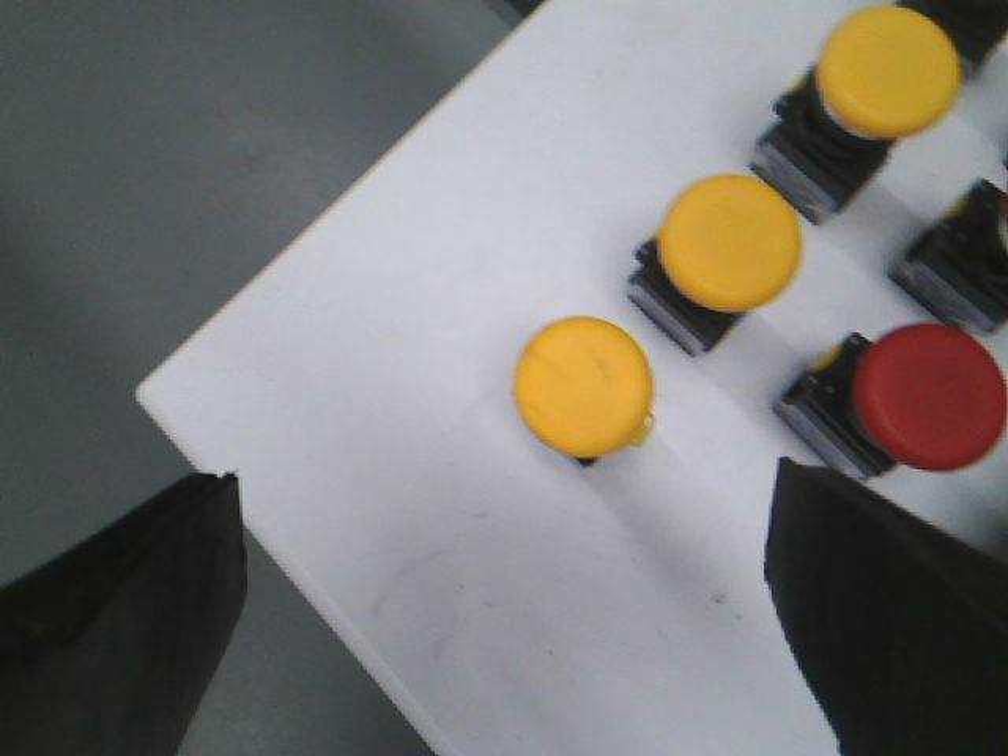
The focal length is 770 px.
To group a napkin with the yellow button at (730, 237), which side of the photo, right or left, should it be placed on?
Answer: right
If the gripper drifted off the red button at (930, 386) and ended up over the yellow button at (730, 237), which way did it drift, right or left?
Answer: left
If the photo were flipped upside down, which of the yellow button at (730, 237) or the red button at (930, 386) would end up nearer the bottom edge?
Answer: the yellow button
